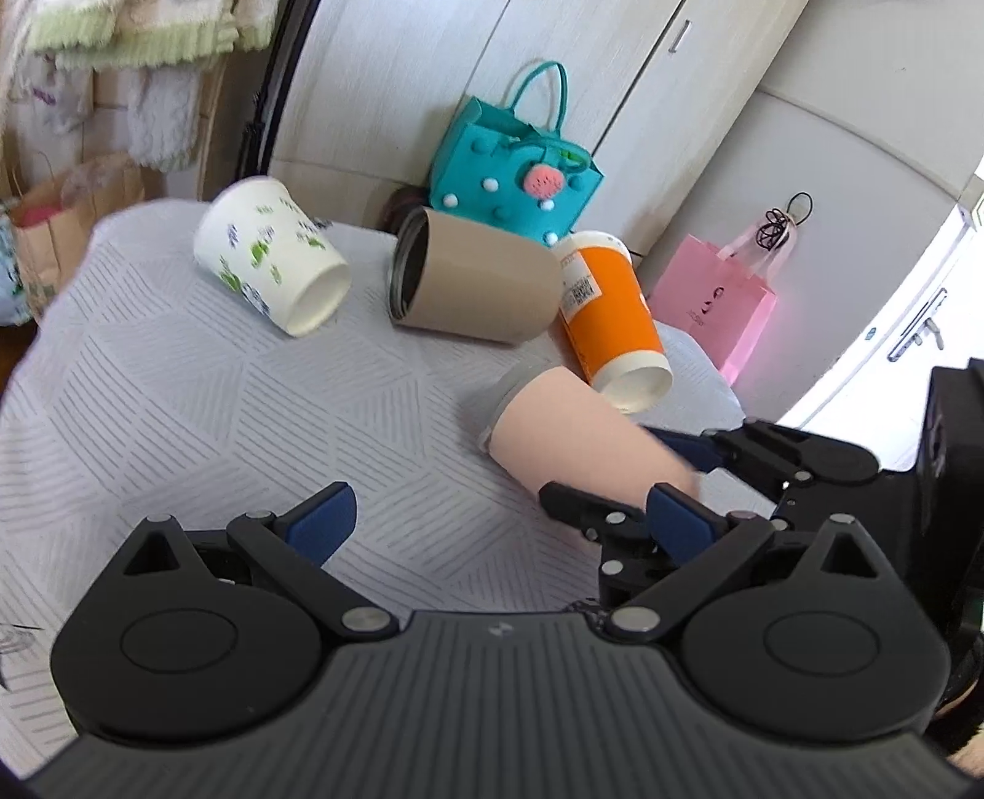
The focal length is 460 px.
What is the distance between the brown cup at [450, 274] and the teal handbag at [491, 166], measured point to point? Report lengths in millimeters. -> approximately 583 mm
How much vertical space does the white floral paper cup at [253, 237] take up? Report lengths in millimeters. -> approximately 62 mm
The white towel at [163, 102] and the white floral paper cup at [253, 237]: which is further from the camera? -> the white towel
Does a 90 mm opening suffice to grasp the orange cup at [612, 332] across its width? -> yes
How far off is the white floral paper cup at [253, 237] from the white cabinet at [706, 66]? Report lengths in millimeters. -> approximately 1127 mm
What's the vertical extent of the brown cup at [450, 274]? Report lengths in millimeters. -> approximately 72 mm
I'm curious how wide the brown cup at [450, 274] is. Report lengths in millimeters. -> approximately 72 mm
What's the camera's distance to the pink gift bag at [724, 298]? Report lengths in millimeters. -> approximately 932 mm
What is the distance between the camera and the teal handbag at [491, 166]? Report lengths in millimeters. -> approximately 749 mm
